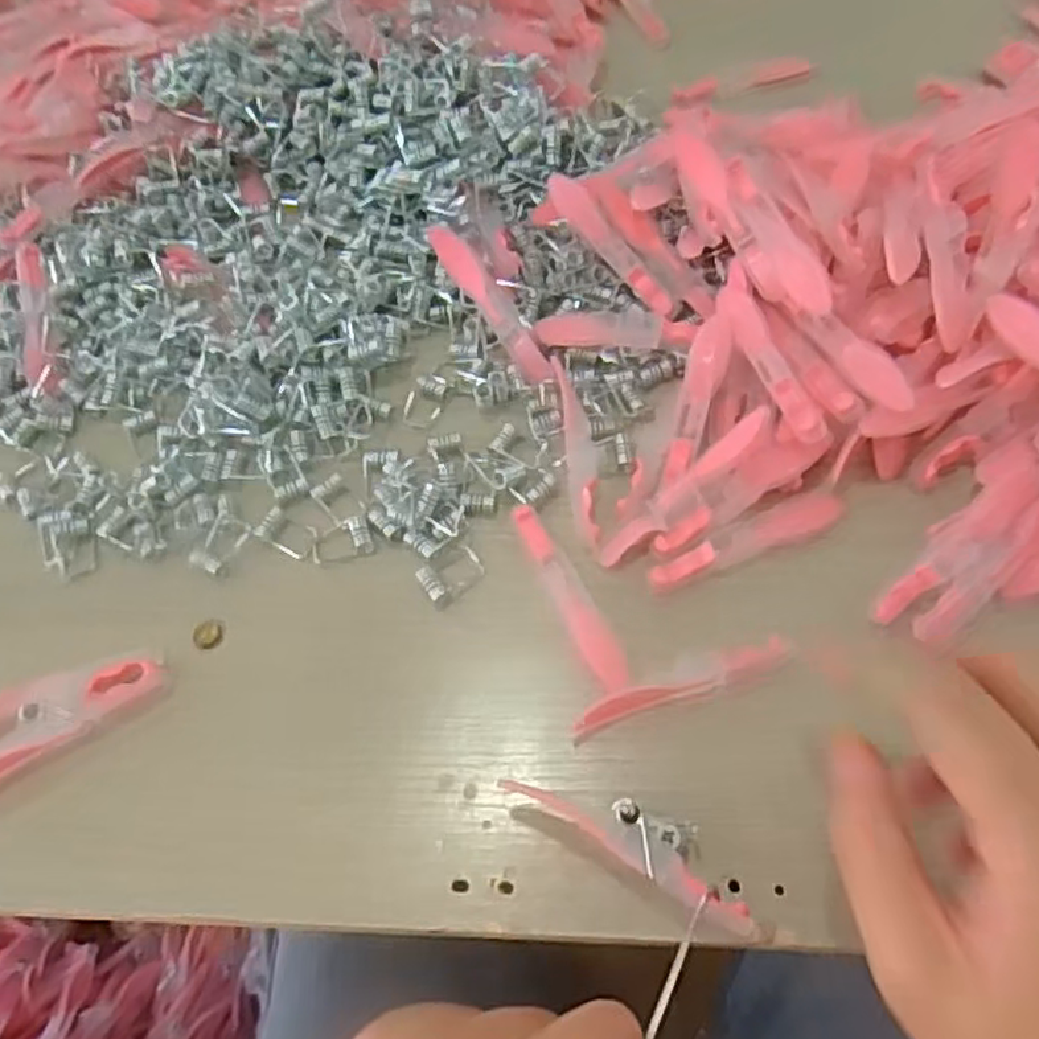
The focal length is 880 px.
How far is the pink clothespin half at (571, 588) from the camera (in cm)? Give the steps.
Edge pixels: (520, 506), (622, 690)
True size ≈ 7.5 cm
Size in pixels = √((622 - 520)² + (690 - 506)²) = 210 px
Depth = focal length × true size / size in pixels = 880 × 7.5 / 210 = 31.4 cm
